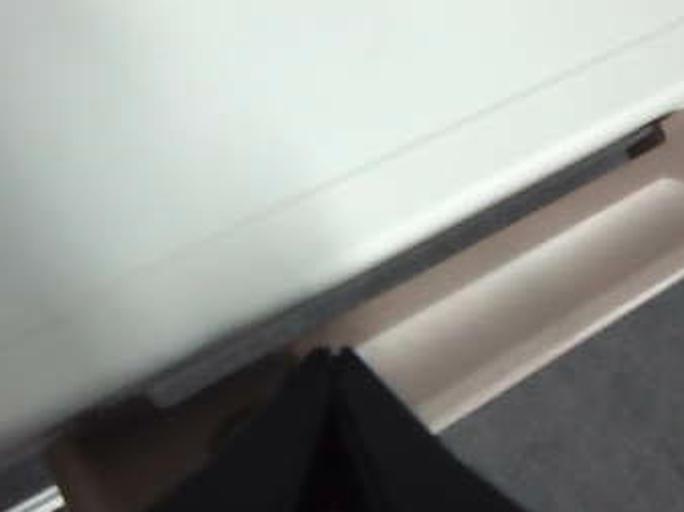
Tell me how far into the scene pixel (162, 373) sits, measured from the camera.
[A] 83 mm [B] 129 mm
[B]
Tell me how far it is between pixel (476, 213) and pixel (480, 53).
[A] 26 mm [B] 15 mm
[A]
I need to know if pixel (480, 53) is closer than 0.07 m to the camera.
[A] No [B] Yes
[A]
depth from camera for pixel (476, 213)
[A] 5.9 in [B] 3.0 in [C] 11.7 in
[A]
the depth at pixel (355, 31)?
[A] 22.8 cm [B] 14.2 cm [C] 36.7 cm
[B]
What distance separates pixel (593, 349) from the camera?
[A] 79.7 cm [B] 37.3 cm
[B]
